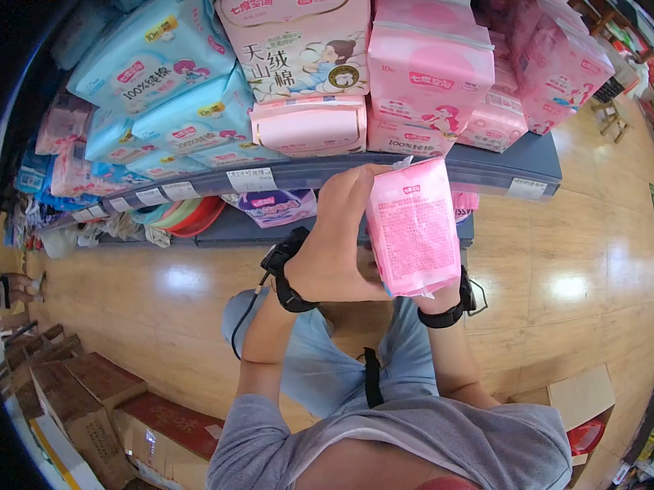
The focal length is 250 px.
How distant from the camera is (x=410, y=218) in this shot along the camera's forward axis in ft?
0.588

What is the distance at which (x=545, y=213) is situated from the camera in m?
0.713

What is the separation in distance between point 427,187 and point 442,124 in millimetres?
64

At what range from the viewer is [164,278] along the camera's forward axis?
977mm

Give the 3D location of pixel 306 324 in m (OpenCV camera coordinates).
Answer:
(-0.044, 0.160, 0.488)

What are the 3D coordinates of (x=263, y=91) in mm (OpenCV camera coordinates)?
(-56, -126, 175)

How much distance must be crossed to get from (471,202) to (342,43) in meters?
0.489

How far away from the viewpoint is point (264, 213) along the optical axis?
616mm

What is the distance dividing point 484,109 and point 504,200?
0.716 metres

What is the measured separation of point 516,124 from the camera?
7.73 inches

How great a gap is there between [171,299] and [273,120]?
105.3 centimetres

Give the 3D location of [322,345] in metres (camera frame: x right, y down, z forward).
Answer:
(-0.012, 0.204, 0.482)

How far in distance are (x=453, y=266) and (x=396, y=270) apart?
0.161 feet

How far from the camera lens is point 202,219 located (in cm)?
71.1

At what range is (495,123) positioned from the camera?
0.679ft

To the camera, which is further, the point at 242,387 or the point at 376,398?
the point at 376,398

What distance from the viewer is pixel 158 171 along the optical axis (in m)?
0.291

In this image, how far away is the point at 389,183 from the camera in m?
0.177

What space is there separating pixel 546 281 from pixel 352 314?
0.778m
